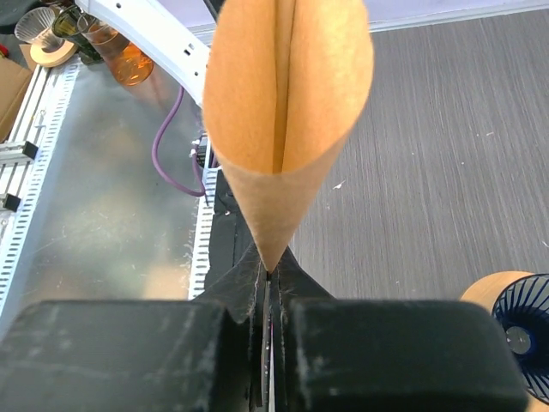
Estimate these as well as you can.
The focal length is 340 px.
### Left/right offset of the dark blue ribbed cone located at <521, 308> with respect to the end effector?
Right 21.8 cm

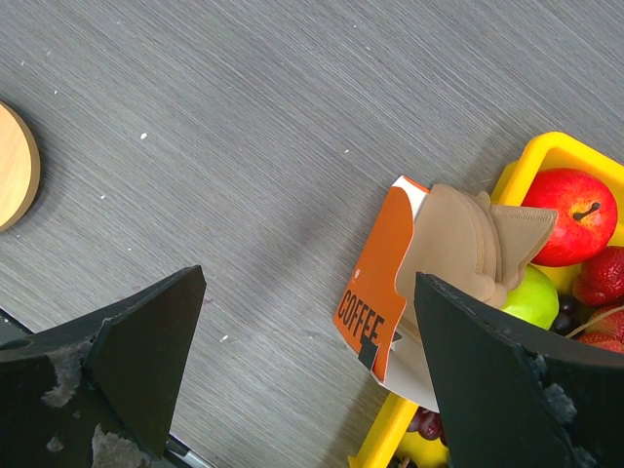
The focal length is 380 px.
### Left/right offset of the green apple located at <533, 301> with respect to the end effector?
Right 16.2 cm

